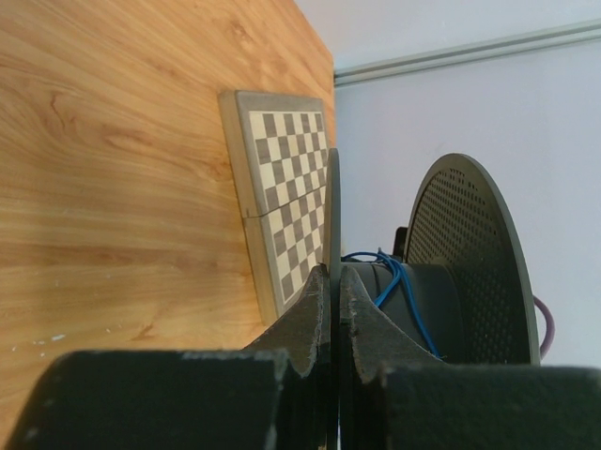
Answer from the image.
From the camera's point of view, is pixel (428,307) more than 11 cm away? yes
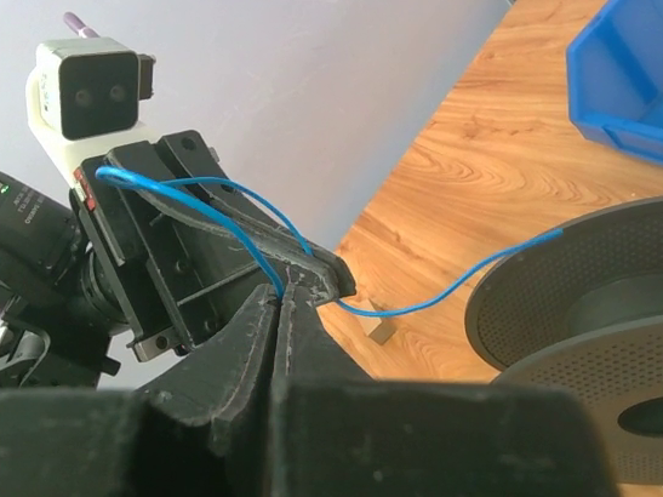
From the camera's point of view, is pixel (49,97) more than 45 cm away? no
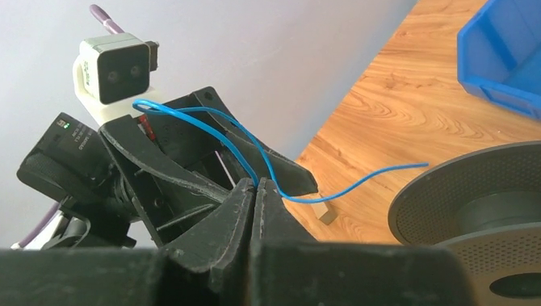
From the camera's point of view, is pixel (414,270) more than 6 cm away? no
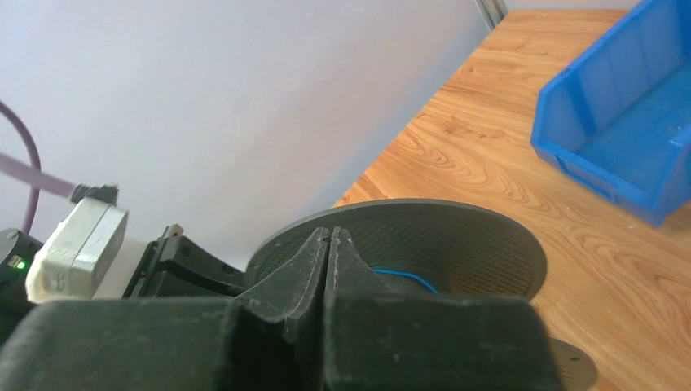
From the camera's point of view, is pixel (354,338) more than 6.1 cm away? no
